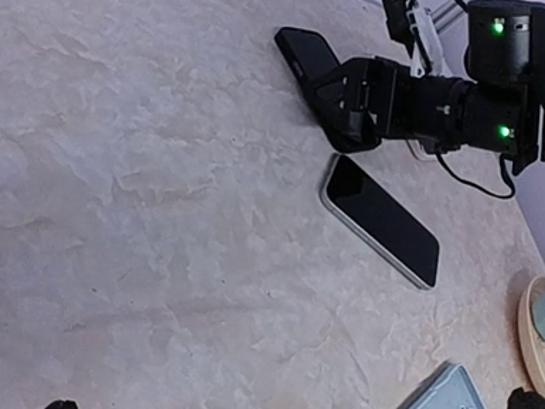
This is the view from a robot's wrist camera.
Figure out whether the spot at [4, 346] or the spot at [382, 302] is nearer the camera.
the spot at [4, 346]
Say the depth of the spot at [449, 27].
0.884 metres
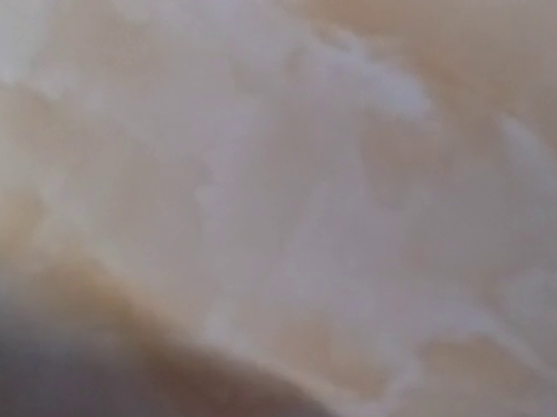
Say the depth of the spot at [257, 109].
0.105 metres
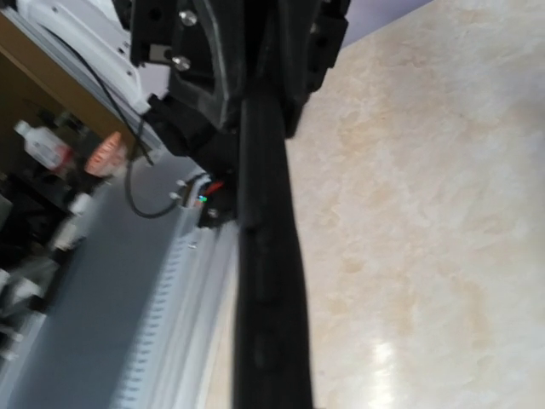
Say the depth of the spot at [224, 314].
0.416 metres
